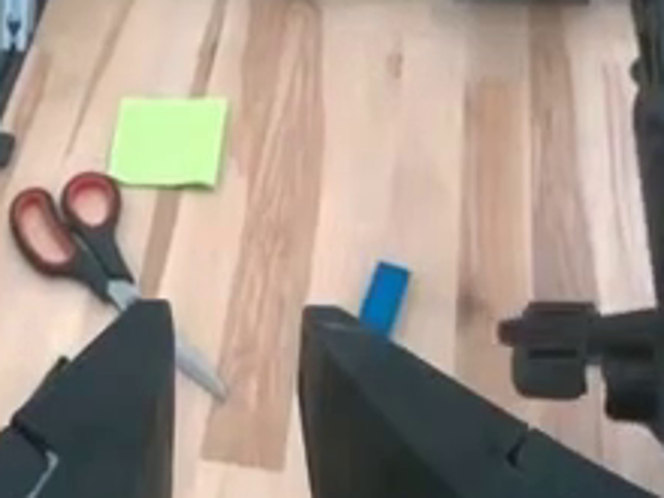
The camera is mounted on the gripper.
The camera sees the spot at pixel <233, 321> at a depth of 0.596 m.
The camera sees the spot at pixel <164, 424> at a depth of 0.084 m.
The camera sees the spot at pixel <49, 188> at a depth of 0.641 m.
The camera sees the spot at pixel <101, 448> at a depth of 0.070 m.
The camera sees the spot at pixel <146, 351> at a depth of 0.091 m.
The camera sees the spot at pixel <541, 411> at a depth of 0.579 m.
